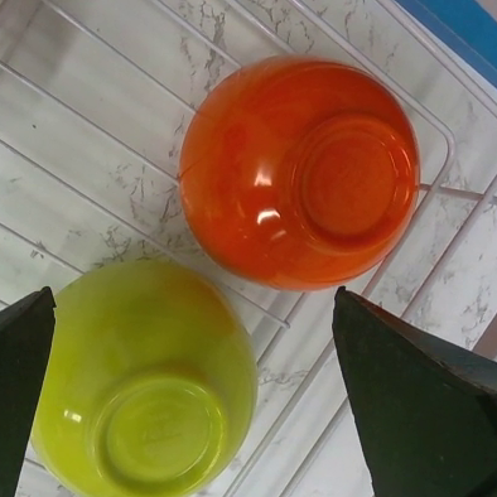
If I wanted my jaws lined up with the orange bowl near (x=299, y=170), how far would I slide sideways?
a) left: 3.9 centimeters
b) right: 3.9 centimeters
b) right: 3.9 centimeters
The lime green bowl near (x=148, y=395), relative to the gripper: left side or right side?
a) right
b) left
b) left
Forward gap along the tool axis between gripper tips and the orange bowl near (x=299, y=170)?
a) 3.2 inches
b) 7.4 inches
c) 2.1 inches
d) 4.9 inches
c) 2.1 inches
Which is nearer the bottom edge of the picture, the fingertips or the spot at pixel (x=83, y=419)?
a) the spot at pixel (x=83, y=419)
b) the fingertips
a) the spot at pixel (x=83, y=419)
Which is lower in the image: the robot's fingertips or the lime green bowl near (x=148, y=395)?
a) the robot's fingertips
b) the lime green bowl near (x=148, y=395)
b) the lime green bowl near (x=148, y=395)
